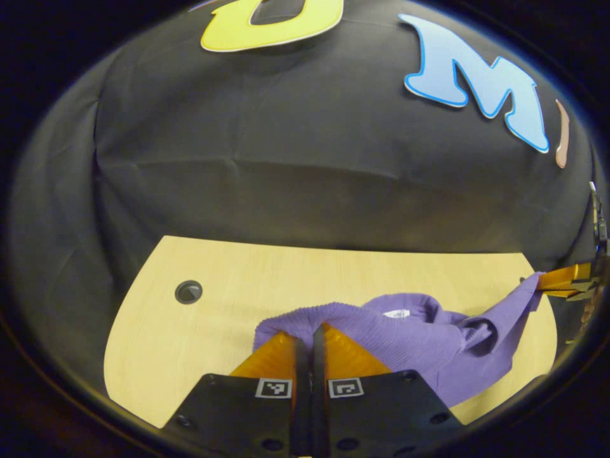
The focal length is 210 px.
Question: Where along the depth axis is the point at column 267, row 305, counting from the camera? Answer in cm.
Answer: Looking through the camera, the point at column 267, row 305 is about 32.5 centimetres away.

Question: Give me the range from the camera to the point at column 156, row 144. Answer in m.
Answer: The depth of the point at column 156, row 144 is 0.362 metres.

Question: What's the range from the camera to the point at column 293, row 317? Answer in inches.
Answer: From the lens, the point at column 293, row 317 is about 5.2 inches away.

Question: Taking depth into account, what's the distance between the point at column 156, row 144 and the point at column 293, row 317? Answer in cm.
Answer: The Euclidean distance from the point at column 156, row 144 to the point at column 293, row 317 measures 53.6 centimetres.

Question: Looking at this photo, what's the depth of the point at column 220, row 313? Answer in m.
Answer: The camera sees the point at column 220, row 313 at a depth of 0.298 metres.

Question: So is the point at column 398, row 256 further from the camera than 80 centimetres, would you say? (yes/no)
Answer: no

